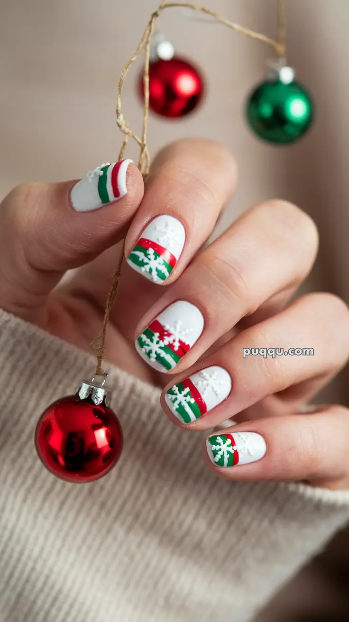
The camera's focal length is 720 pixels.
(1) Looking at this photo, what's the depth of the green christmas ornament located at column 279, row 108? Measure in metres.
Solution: 0.255 m
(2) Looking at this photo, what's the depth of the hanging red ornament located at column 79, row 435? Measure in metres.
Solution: 0.171 m
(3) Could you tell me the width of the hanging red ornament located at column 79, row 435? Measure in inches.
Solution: 0.8 in
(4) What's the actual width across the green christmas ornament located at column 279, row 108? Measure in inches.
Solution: 0.9 in
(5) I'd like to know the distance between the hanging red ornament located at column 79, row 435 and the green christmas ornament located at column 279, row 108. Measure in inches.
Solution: 5.7 in
